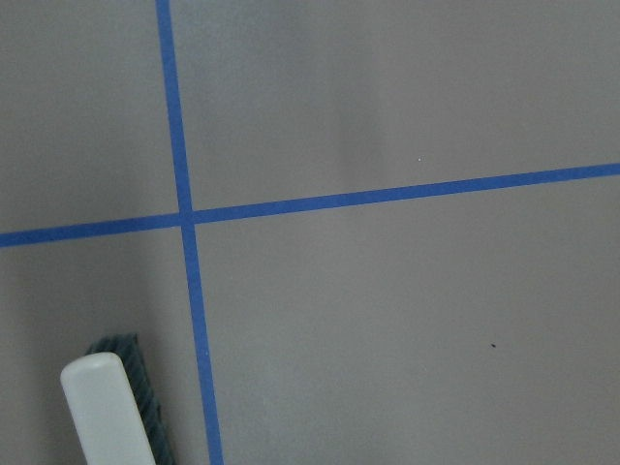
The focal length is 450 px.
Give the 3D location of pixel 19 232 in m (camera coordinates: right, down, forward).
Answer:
(-0.217, 0.001, 0.333)

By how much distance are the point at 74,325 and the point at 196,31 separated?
9.66 inches

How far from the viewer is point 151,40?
351mm

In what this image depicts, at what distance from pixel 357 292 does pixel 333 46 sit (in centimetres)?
20.2

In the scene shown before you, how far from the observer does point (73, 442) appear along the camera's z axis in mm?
329

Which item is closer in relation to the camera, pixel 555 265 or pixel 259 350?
pixel 259 350

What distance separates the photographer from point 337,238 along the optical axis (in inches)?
14.19

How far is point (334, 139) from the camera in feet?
1.20

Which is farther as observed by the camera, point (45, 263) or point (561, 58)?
point (561, 58)

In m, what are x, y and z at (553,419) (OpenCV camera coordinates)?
(0.202, 0.157, 0.371)

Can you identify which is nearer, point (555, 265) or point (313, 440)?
point (313, 440)

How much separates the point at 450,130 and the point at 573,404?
252 millimetres

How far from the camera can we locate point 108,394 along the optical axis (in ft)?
0.93

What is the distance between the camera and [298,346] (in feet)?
1.16

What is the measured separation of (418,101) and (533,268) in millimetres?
171

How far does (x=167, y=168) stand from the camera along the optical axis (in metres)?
0.35

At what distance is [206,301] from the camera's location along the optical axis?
346mm

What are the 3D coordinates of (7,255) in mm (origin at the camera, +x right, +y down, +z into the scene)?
(-226, 18, 332)

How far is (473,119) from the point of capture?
1.243 feet

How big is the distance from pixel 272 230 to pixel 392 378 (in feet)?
0.50

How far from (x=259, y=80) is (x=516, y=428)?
353mm
